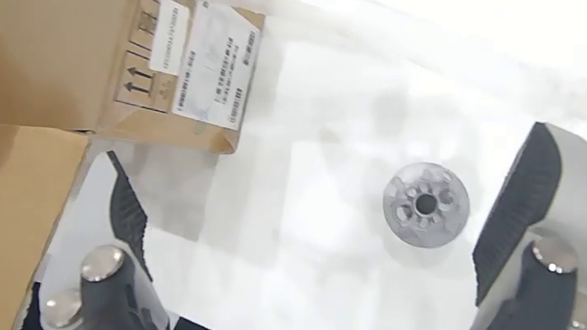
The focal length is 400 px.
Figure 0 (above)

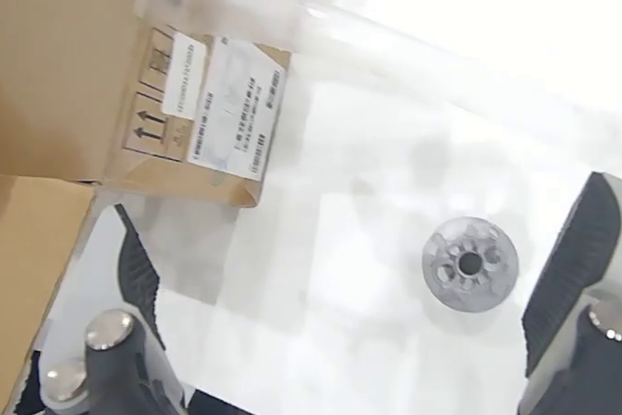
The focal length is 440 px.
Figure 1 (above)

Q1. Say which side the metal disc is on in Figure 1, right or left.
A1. right

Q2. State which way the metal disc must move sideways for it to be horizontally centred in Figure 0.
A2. left

